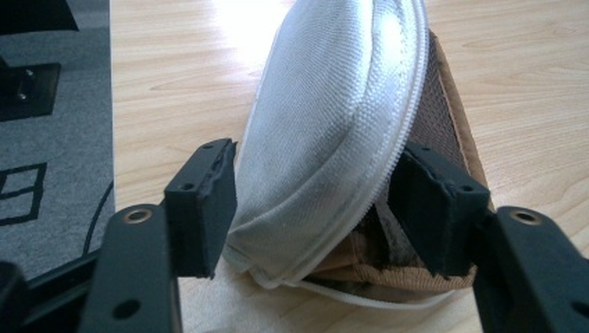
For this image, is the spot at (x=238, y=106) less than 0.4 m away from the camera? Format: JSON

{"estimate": true}

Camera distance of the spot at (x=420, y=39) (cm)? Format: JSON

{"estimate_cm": 8.3}

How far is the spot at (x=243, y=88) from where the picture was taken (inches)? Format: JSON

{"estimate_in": 9.3}

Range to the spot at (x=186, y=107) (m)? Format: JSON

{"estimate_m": 0.219}

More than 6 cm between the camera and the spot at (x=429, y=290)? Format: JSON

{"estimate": true}

